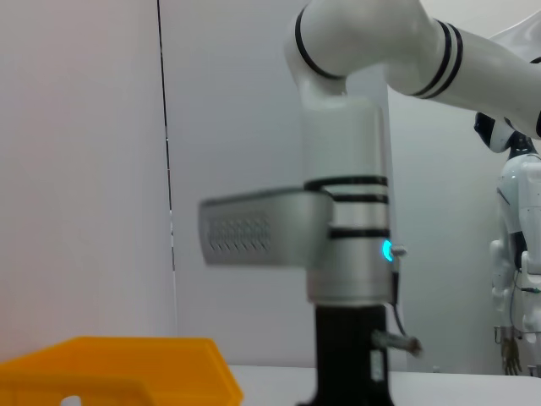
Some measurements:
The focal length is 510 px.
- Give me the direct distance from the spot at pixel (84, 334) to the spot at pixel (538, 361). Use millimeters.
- That's roughly 1486 mm.
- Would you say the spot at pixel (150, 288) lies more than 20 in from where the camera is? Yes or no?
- Yes
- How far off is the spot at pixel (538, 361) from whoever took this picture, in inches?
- Roughly 64.7 in.
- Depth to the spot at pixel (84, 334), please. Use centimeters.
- Depth: 70.6 cm.
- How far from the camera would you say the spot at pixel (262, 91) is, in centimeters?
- It's about 89.4 cm away.
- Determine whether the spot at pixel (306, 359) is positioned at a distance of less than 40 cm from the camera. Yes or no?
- No
